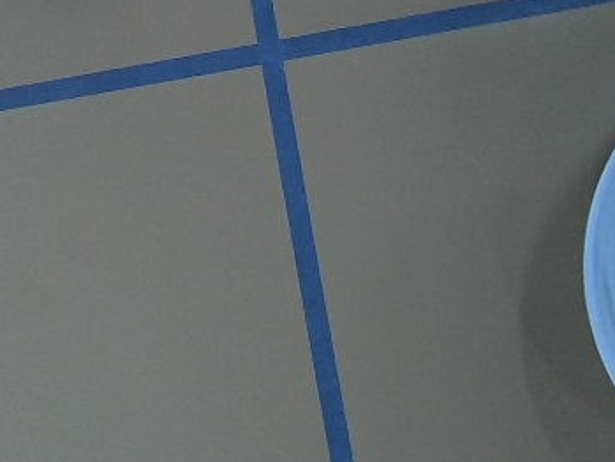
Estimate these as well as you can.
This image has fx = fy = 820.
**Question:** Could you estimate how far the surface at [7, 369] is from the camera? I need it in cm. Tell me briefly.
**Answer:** The depth is 35.5 cm.

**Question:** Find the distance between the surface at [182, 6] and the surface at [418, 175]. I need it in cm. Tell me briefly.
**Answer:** They're about 13.0 cm apart.

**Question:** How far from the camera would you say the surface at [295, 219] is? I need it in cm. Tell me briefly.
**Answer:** The camera is 36.6 cm from the surface at [295, 219].

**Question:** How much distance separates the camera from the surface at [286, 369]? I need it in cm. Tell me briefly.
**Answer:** 36.5 cm from the camera.

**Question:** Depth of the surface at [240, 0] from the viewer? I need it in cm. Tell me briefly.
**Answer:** Roughly 36.6 cm from the viewpoint.

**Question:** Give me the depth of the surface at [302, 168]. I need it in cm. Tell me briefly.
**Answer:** Close to 36.7 cm.

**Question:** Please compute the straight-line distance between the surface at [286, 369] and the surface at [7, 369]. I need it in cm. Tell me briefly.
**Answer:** Best guess: 12.5 cm.

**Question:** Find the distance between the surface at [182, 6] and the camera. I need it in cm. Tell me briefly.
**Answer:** Roughly 36.4 cm from the viewpoint.

